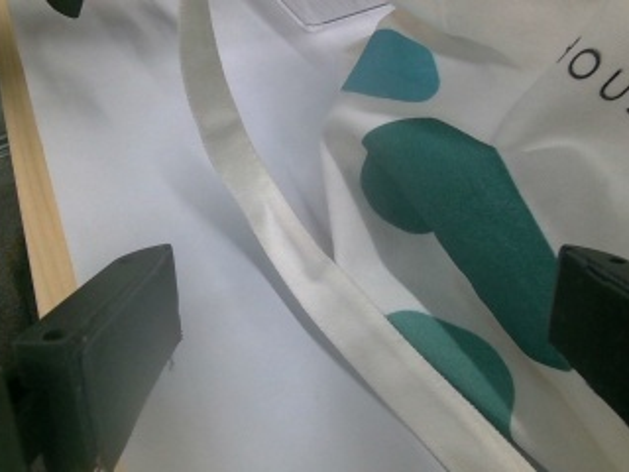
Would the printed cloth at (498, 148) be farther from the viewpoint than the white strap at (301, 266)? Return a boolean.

false

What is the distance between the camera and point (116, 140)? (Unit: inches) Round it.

approximately 11 inches

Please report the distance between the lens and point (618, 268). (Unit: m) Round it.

approximately 0.08 metres

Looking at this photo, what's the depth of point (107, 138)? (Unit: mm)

approximately 269 millimetres

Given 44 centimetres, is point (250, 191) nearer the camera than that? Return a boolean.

true

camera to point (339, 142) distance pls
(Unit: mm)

approximately 195 millimetres

